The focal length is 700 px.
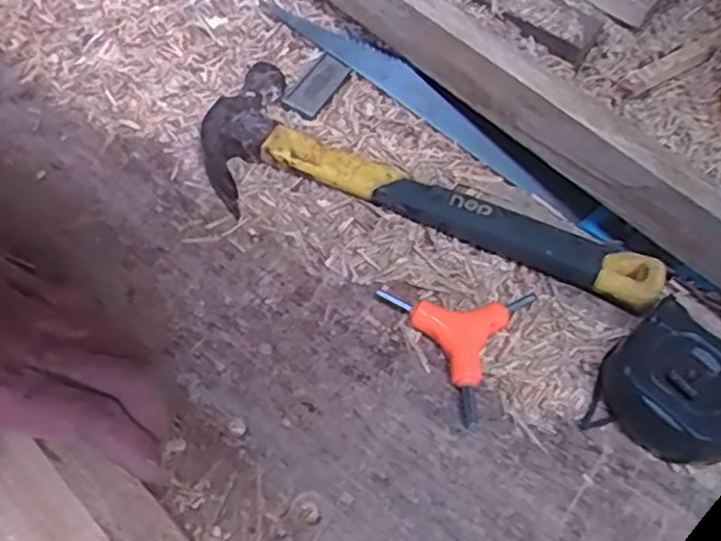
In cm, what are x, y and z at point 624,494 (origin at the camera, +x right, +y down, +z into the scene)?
(14.9, 12.7, 39.2)

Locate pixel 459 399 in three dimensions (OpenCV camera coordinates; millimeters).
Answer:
(59, 77, 416)

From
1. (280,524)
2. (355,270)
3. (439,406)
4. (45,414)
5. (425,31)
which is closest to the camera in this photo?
(45,414)

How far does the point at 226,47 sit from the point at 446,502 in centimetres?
38.4

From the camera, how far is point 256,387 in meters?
0.41

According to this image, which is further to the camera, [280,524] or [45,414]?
[280,524]

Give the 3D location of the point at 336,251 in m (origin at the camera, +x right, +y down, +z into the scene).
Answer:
(-0.016, -0.012, 0.466)

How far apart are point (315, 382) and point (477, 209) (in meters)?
0.16

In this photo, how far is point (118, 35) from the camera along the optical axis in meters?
0.56

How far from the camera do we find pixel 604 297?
0.47 metres

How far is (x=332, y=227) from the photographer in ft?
1.56

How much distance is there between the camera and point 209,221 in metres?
0.47

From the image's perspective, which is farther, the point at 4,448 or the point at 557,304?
the point at 557,304

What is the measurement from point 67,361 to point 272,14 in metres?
0.37

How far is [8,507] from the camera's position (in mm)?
323

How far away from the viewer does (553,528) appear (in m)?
0.38

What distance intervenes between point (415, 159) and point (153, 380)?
270mm

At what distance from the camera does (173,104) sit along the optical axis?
0.53 metres

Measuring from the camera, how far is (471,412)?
1.349 ft

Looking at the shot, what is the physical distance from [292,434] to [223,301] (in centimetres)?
9.8

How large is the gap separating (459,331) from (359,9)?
28.8cm

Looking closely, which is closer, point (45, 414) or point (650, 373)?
point (45, 414)

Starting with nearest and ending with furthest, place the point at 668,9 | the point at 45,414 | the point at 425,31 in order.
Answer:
the point at 45,414 < the point at 425,31 < the point at 668,9
